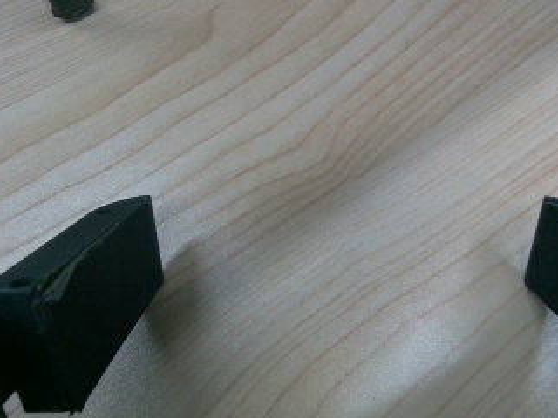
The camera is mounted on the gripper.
For my depth test, please say which of the spot at pixel column 557, row 175 and the spot at pixel column 185, row 80 is the farther object.
Answer: spot at pixel column 185, row 80
How far do you reckon the spot at pixel column 445, row 28 is from the spot at pixel column 306, row 140, in millimeters? Digits only.
Answer: 76
Give me the depth of the spot at pixel column 445, row 28. [millimeters] Digits only.
Answer: 143
